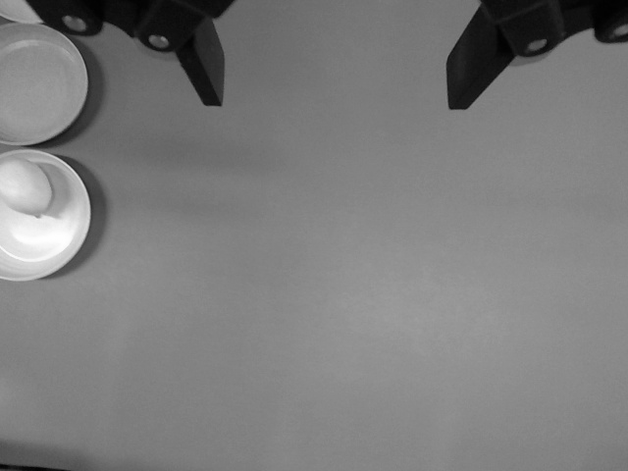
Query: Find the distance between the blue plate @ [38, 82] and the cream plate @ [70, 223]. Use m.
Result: Approximately 0.235 meters
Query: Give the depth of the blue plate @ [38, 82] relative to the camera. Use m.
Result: Approximately 0.605 meters
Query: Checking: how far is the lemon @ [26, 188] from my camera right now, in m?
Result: Approximately 0.539 meters
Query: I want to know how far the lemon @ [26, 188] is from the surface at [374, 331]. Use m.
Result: Approximately 0.553 meters
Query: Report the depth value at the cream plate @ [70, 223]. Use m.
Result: Approximately 0.585 meters
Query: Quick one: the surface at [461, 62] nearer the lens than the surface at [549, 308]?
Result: Yes
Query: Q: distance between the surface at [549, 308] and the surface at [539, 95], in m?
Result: Approximately 0.352 meters
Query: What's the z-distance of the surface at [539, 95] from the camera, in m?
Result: Approximately 0.629 meters
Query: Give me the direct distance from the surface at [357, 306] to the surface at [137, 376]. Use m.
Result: Approximately 0.354 meters
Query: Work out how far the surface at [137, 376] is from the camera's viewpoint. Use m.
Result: Approximately 0.577 meters
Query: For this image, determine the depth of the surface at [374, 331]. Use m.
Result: Approximately 0.591 meters
